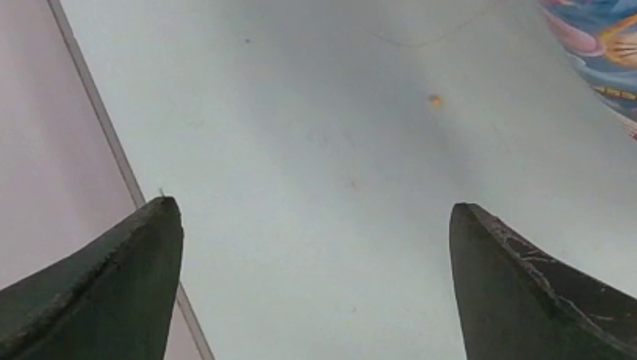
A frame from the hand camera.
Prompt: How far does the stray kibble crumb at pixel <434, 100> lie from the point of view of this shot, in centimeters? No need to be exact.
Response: About 45 centimeters from the camera.

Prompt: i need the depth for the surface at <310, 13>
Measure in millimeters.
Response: About 471 millimeters.

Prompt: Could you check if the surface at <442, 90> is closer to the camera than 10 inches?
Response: Nope

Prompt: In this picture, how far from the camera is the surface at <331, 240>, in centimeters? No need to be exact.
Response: About 50 centimeters from the camera.

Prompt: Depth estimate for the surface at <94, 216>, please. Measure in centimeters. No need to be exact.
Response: Around 57 centimeters.

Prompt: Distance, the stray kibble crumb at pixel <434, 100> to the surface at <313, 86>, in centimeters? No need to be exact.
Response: Looks like 9 centimeters.

